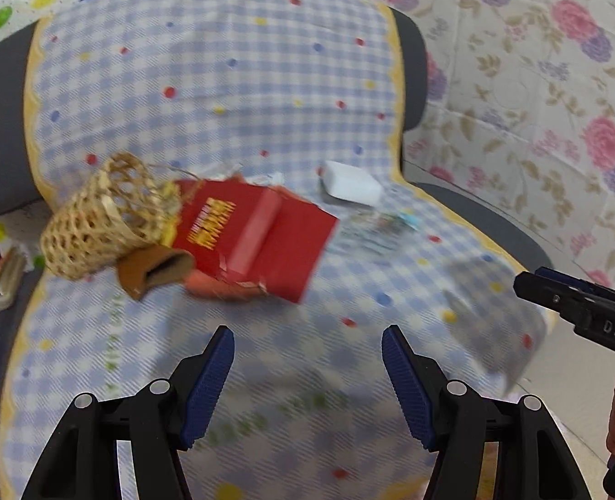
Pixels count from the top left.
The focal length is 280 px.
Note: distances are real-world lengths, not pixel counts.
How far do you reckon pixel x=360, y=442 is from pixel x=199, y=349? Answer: roughly 11.8 cm
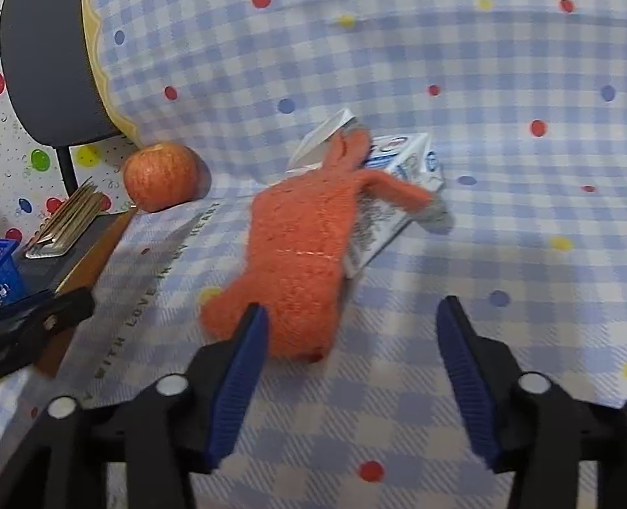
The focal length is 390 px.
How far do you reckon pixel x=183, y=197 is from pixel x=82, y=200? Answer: roughly 14.3 cm
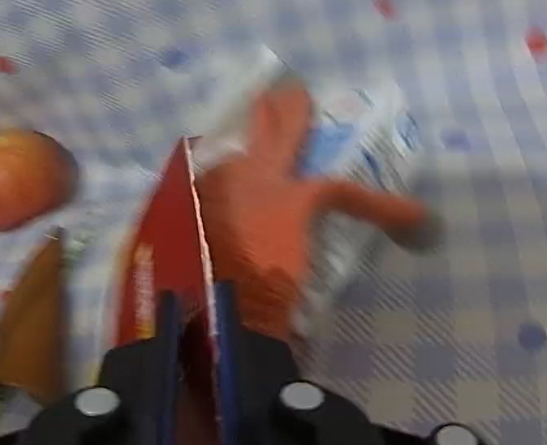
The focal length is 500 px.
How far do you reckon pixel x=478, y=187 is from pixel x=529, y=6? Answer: roughly 12.5 cm
